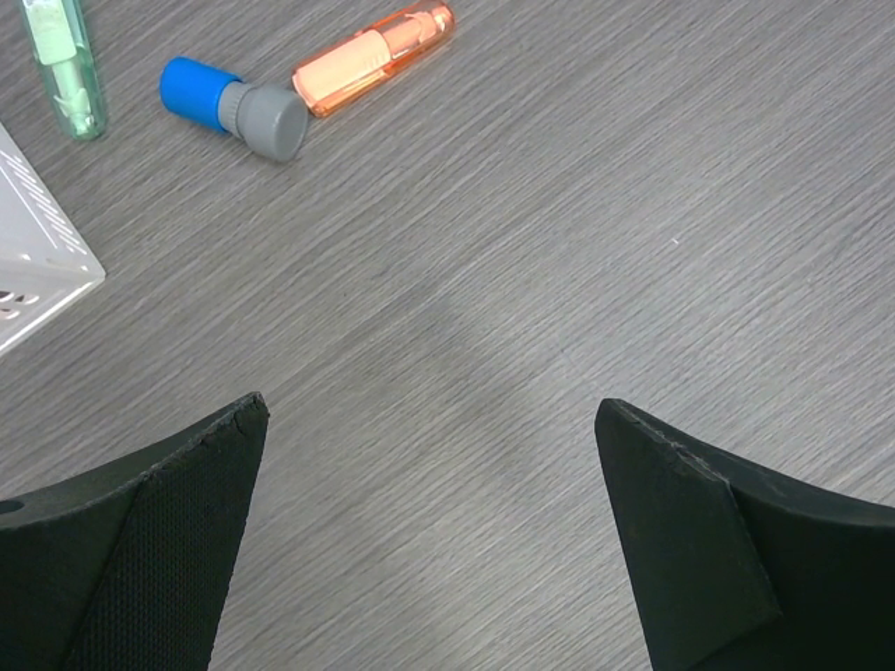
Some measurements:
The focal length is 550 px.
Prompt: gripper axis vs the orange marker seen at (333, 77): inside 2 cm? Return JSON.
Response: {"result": false}

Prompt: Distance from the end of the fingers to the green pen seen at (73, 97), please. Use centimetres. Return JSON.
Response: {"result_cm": 25.9}

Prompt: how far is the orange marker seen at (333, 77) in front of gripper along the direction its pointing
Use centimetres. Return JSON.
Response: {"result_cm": 18.5}

